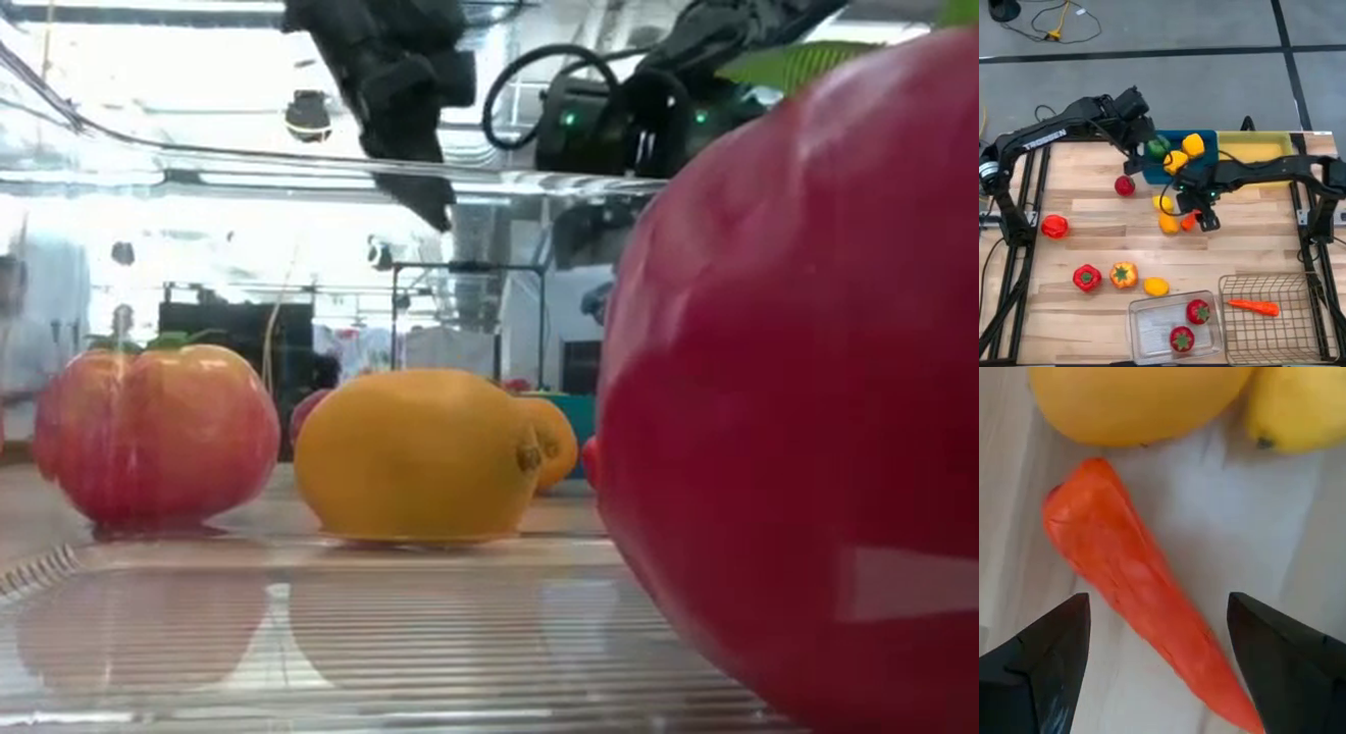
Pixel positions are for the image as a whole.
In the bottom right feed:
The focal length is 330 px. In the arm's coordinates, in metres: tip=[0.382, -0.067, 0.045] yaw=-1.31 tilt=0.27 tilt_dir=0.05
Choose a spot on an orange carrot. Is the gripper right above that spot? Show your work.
Orange carrot: pixel (1135, 596)
Where the gripper would land: (1154, 596)
Error right in the picture ≈ -0.007 m
Error up in the picture ≈ 0.000 m
Picture right, in the arm's axes = (cos(yaw), sin(yaw)) = (cos(-1.31), sin(-1.31)) = (0.258, -0.966)
Picture up, in the arm's axes = (-sin(yaw), cos(yaw)) = (0.966, 0.258)
Move = error right · picture right + error up · picture up = -0.007 · (0.258, -0.966) + 0.000 · (0.966, 0.258) = (-0.002, 0.007) m
Goal = tip + move = (0.382, -0.067) + (-0.002, 0.007) = (0.380, -0.060) m
Length of the move = √((-0.002)² + 0.007²) = 0.007 m
Lined up (within 0.02 m)? 0.007 < 0.02, so yes
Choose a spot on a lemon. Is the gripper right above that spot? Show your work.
Lemon: pixel (1319, 403)
Where the gripper would land: (1154, 596)
Error right in the picture ≈ 0.051 m
Error up in the picture ≈ 0.068 m
Picture right, in the arm's axes = (cos(yaw), sin(yaw)) = (cos(-1.31), sin(-1.31)) = (0.258, -0.966)
Picture up, in the arm's axes = (-sin(yaw), cos(yaw)) = (0.966, 0.258)
Move = error right · picture right + error up · picture up = 0.051 · (0.258, -0.966) + 0.068 · (0.966, 0.258) = (0.079, -0.032) m
Goal = tip + move = (0.382, -0.067) + (0.079, -0.032) = (0.461, -0.099) m
Length of the move = √(0.079² + (-0.032)²) = 0.085 m
Lined up (within 0.02 m)? 0.085 ≥ 0.02, so no
